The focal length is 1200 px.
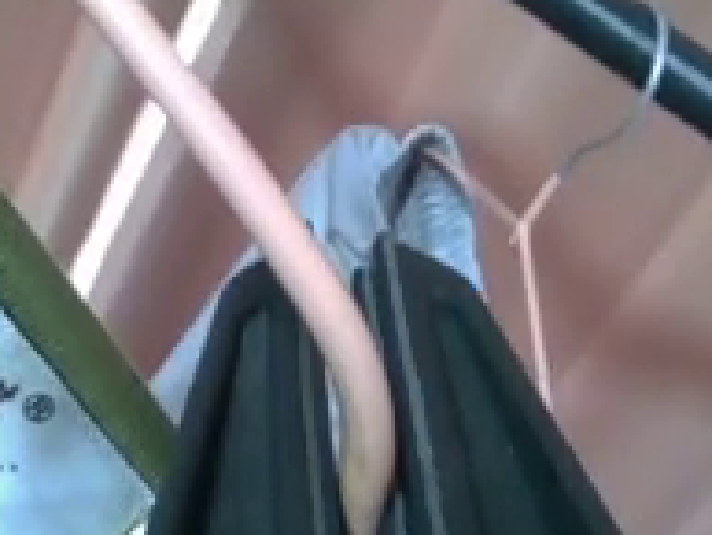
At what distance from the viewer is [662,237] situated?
0.598m

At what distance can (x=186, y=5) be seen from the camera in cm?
67.7

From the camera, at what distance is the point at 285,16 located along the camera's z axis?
0.648 metres

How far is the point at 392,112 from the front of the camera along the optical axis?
64.4 cm

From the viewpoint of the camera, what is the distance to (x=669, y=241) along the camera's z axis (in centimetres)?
59.7

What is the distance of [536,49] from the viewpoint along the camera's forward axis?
59.5cm

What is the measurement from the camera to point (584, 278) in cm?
62.2

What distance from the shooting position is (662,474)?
0.660 m
